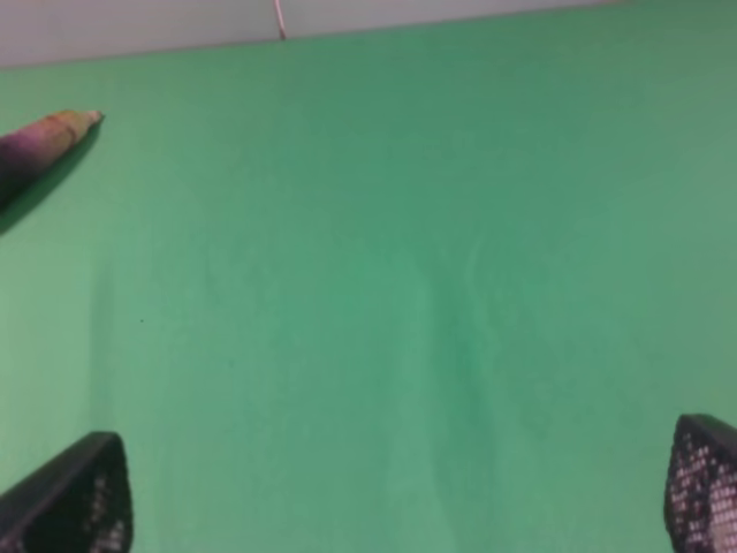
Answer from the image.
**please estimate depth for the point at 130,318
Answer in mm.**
453 mm.

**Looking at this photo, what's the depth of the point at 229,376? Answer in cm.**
41.9 cm.

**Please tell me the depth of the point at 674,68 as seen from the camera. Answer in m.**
0.576 m.

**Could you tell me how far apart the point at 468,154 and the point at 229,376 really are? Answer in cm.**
24.4 cm.

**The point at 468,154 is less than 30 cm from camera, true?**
No.

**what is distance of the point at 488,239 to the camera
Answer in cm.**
47.2 cm.

